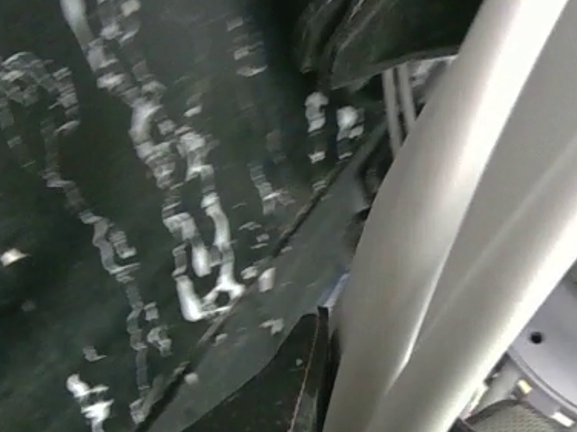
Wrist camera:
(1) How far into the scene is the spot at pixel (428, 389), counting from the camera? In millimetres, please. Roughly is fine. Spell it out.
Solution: seventy-one millimetres
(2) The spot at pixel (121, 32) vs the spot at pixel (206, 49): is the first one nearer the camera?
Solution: yes
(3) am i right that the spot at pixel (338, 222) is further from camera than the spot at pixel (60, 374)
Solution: yes
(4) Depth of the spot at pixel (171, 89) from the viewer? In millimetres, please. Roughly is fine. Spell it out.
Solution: two hundred seventy-three millimetres
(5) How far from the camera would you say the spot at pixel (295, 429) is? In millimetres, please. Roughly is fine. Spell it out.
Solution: eighty-three millimetres
